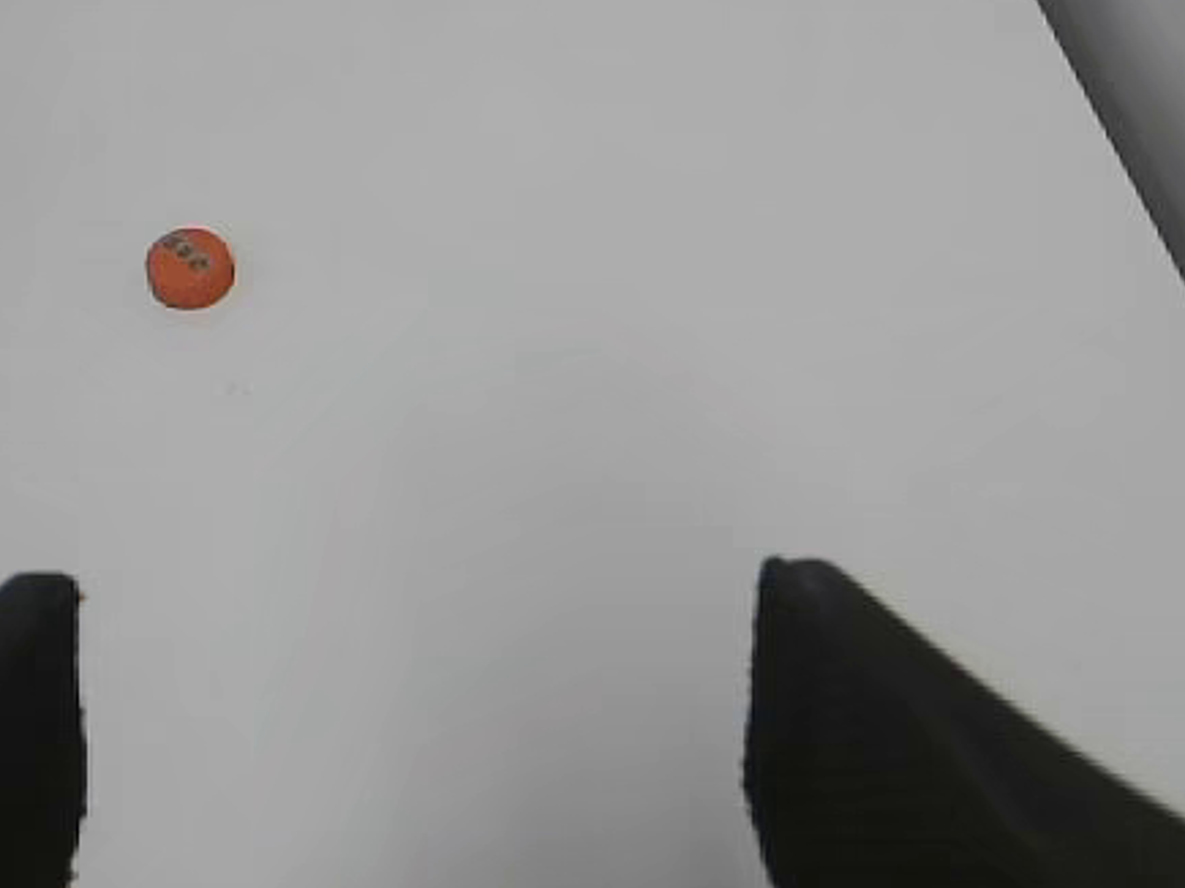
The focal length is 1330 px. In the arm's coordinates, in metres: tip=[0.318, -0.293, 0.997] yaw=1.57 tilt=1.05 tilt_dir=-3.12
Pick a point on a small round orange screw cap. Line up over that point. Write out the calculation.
Small round orange screw cap: at (189, 260)
Going straight down, the gripper lands: below the picture
Gap right in the picture ≈ -0.084 m
Gap up in the picture ≈ 0.260 m
Picture right, in the arm's axes = (cos(yaw), sin(yaw)) = (cos(1.57), sin(1.57)) = (0.001, 1.000)
Picture up, in the arm's axes = (-sin(yaw), cos(yaw)) = (-1.000, 0.001)
Move = gap right * picture right + gap up * picture up = -0.084 * (0.001, 1.000) + 0.260 * (-1.000, 0.001) = (-0.260, -0.084) m
Target = tip + move = (0.318, -0.293) + (-0.260, -0.084) = (0.058, -0.377) m
Distance to move = sqrt((-0.260)^2 + (-0.084)^2) = 0.273 m
Lined up already (within 0.02 m)? 0.273 >= 0.02, so no
